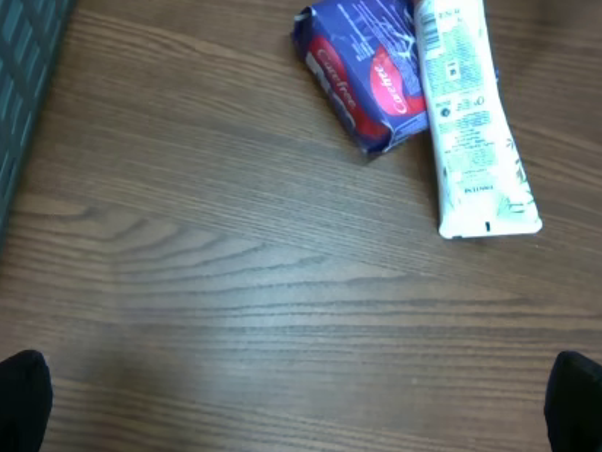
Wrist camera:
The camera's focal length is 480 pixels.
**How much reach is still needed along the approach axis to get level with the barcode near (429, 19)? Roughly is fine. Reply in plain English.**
The approach depth from the fingertips to the barcode near (429, 19) is about 12 in.

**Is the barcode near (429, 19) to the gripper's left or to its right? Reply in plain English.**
Aligning the TCP with the barcode near (429, 19) requires a shift to the right.

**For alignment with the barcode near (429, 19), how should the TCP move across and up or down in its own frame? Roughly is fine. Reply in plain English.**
The in-plane displacement from the gripper axis to the barcode near (429, 19) amounts to 4 in to the right and 2 in up.

